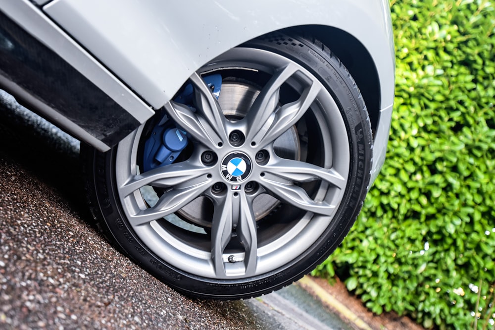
Please, the length of the brake rotor @ (282, 148)? Report lengths in feet. Leave out the unit.
=> 1.1
Please, the length of the brake caliper @ (170, 131)? Report lengths in feet. Leave out the unit.
=> 0.8
How far back from the lens is the bmw center cap @ (236, 167)? Report lengths in feet. Leave out the unit.
=> 4.4
